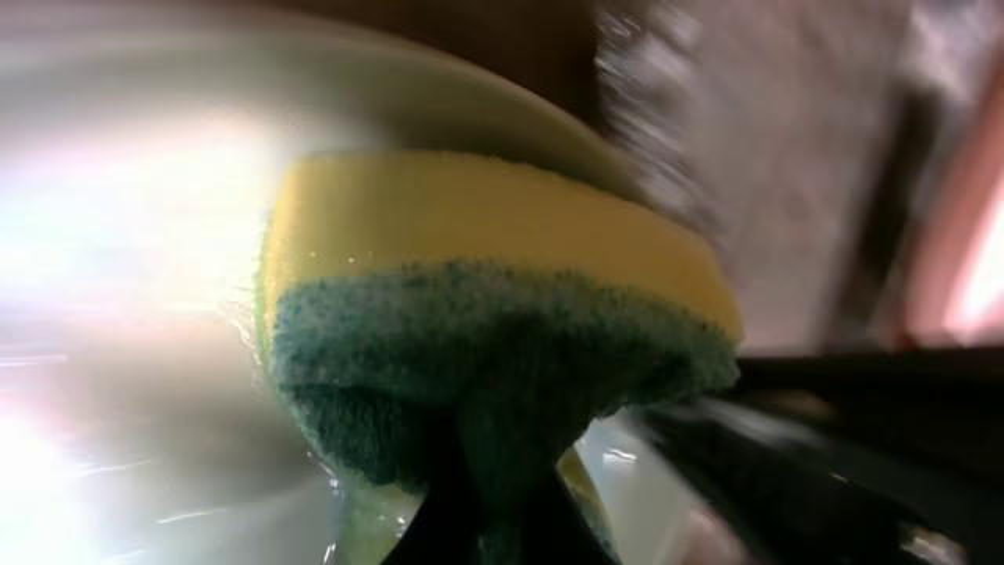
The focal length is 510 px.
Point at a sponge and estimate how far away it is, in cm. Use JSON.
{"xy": [482, 251], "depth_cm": 7.8}
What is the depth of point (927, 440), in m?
0.074
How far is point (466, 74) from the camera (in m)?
0.086
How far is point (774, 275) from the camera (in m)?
0.166
